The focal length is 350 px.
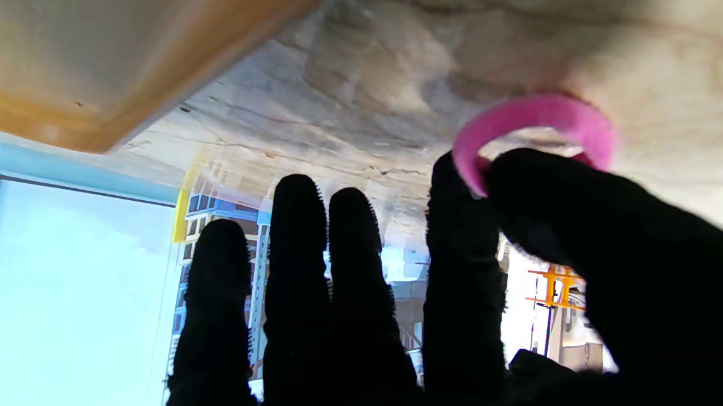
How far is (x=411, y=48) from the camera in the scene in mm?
73

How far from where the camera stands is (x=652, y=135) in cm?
8.9

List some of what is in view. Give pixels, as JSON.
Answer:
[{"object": "pink band", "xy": [532, 122]}]

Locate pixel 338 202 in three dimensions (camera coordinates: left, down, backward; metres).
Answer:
(0.008, 0.000, -0.118)

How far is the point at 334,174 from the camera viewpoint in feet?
0.629

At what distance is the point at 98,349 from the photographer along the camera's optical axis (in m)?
0.354

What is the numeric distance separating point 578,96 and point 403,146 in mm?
60

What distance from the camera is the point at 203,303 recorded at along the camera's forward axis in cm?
10.0

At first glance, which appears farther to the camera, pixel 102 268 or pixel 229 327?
pixel 102 268

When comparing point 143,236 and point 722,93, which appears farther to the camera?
point 143,236

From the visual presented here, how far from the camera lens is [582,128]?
82mm

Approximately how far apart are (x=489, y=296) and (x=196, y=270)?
0.090 metres

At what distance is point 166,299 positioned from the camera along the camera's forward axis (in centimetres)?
40.2

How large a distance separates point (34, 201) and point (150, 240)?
0.108 m

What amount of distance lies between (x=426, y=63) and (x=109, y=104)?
0.381 ft

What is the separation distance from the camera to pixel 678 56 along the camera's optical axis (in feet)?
0.201

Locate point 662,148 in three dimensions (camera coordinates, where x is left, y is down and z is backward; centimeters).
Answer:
(-8.4, -1.5, -9.4)

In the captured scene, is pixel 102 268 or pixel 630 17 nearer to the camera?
pixel 630 17
